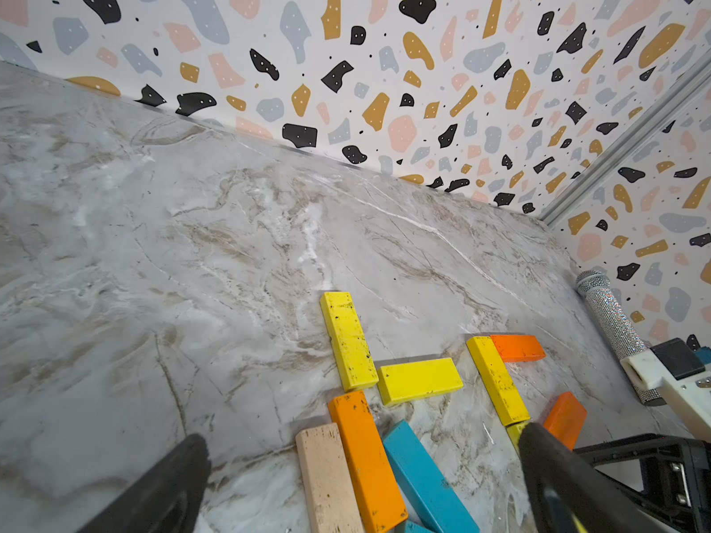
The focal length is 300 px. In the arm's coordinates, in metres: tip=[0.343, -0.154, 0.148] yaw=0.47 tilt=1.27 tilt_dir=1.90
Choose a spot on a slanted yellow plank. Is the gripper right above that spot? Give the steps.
Slanted yellow plank: pixel (504, 395)
Spot straight below the gripper: (262, 514)
Gap right in the image ≈ 0.228 m
Gap up in the image ≈ 0.104 m
Image right, in the arm's axes = (cos(yaw), sin(yaw)) = (cos(0.47), sin(0.47)) = (0.892, 0.453)
Image up, in the arm's axes = (-sin(yaw), cos(yaw)) = (-0.453, 0.892)
Move = gap right · image right + gap up · image up = 0.228 · (0.892, 0.453) + 0.104 · (-0.453, 0.892) = (0.156, 0.196) m
Goal = tip + move = (0.343, -0.154) + (0.156, 0.196) = (0.499, 0.042) m
Length of the move = √(0.156² + 0.196²) = 0.251 m
Lined up (within 0.02 m)? 0.251 ≥ 0.02, so no
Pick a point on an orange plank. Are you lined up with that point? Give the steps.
Orange plank: pixel (382, 509)
Spot straight below the gripper: (262, 514)
Gap right in the image ≈ 0.077 m
Gap up in the image ≈ 0.005 m
Image right, in the arm's axes = (cos(yaw), sin(yaw)) = (cos(0.47), sin(0.47)) = (0.892, 0.453)
Image up, in the arm's axes = (-sin(yaw), cos(yaw)) = (-0.453, 0.892)
Move = gap right · image right + gap up · image up = 0.077 · (0.892, 0.453) + 0.005 · (-0.453, 0.892) = (0.066, 0.039) m
Goal = tip + move = (0.343, -0.154) + (0.066, 0.039) = (0.409, -0.115) m
Length of the move = √(0.066² + 0.039²) = 0.077 m
Lined up (within 0.02 m)? 0.077 ≥ 0.02, so no
